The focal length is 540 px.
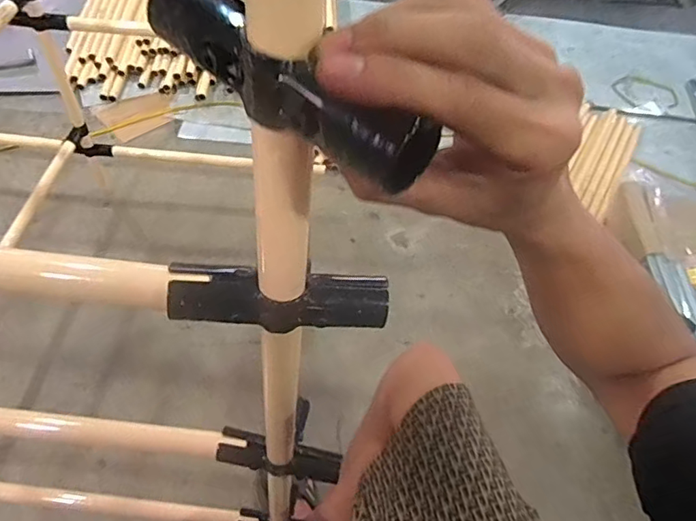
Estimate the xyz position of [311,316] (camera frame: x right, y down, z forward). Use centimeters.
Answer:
(-2.2, 3.4, 32.6)

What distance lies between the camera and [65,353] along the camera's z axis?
116.6cm

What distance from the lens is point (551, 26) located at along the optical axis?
2003 mm

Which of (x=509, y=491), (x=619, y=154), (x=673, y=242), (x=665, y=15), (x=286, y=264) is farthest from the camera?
(x=665, y=15)

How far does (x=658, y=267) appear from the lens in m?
1.28

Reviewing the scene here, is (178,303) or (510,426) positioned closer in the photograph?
(178,303)

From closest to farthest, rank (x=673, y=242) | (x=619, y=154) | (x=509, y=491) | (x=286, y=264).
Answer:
(x=286, y=264)
(x=509, y=491)
(x=673, y=242)
(x=619, y=154)

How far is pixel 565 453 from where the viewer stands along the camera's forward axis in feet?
3.70

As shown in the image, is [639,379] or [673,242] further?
[673,242]

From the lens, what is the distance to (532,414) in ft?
3.85

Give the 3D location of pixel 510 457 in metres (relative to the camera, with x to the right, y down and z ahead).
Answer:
(0.347, 0.422, 1.164)

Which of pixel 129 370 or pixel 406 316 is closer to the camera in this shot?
pixel 129 370

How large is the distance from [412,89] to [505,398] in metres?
1.15

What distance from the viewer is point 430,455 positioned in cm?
66.4

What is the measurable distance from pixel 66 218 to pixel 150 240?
0.21 metres

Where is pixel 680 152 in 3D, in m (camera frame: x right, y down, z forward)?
(1.050, -0.343, 1.711)

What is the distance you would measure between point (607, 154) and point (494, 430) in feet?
3.19

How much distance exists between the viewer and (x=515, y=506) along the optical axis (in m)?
0.63

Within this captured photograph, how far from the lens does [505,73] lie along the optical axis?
182 mm

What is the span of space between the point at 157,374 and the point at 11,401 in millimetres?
298

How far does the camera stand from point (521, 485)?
113.4 cm

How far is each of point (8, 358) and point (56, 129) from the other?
785 mm

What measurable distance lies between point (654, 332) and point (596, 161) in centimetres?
145.2
